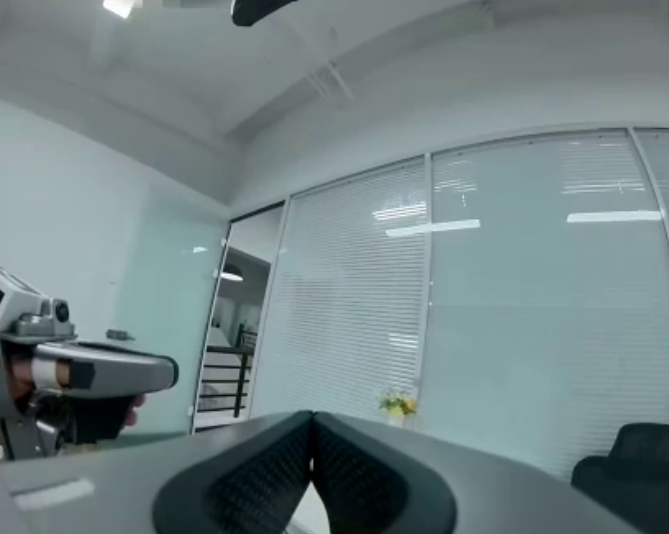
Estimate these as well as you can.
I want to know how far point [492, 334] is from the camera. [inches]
Around 35.4 in.

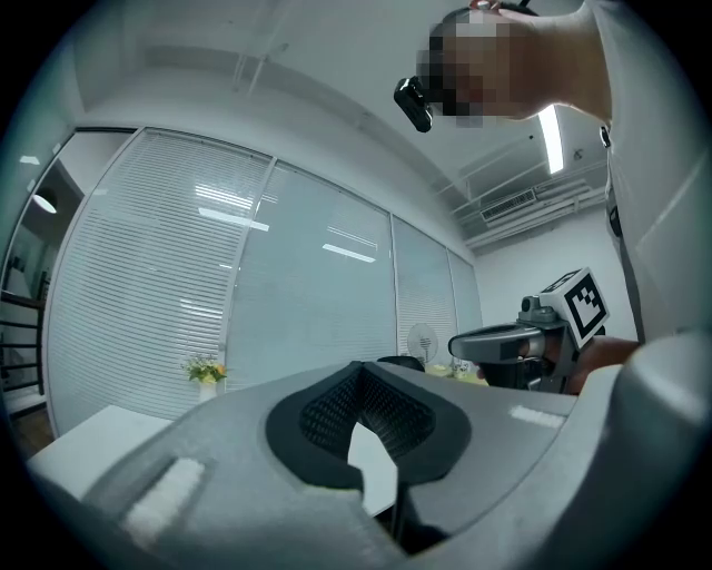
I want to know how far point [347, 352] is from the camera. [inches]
Around 37.7 in.

